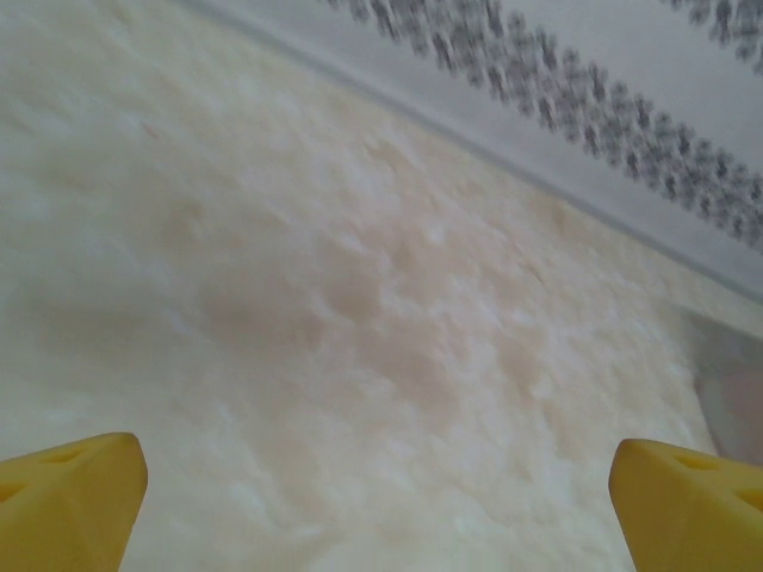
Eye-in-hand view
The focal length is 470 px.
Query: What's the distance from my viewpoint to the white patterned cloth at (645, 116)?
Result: ~44.6 cm
